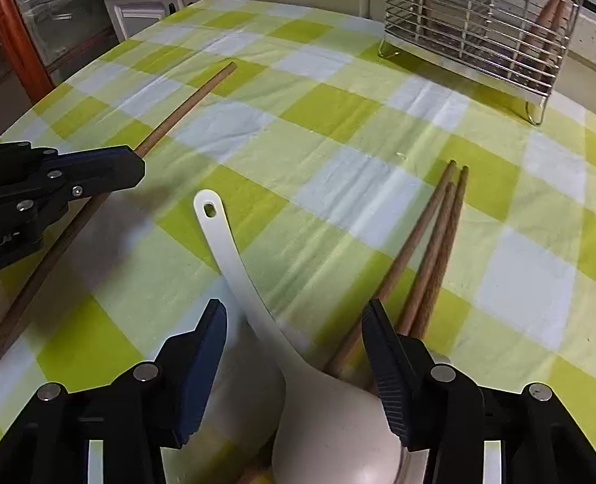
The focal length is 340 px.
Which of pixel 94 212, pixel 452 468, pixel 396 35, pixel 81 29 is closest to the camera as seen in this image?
pixel 452 468

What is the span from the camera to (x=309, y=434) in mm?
99

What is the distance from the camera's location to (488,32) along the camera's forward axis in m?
0.19

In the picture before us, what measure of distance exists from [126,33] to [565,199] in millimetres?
971

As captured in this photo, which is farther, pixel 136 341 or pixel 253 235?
pixel 253 235

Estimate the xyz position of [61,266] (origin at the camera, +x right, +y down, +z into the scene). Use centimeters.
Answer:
(-15.1, 1.7, 17.8)

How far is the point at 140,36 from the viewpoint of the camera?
378mm

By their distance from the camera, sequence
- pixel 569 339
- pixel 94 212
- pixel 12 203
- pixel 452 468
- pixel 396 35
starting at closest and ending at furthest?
pixel 452 468 → pixel 12 203 → pixel 569 339 → pixel 94 212 → pixel 396 35

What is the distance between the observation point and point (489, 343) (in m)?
0.14

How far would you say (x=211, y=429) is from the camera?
128mm

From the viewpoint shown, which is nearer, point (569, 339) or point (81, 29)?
point (569, 339)

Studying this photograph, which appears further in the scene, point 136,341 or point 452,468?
point 136,341

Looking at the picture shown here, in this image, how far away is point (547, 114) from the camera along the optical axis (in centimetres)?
22.6

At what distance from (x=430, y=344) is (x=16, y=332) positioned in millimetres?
238

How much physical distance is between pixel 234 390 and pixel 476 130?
23.0 centimetres

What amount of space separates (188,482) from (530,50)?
341mm

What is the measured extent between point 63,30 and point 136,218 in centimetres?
118.8

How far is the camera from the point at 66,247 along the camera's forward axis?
6.75 inches

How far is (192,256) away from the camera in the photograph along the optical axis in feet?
0.58

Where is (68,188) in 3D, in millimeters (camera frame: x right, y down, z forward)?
(-101, -22, 124)

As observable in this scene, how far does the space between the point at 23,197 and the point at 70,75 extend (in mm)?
1040

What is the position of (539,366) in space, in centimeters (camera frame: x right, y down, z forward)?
(11.8, 6.3, 12.7)

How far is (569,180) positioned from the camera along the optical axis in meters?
0.18
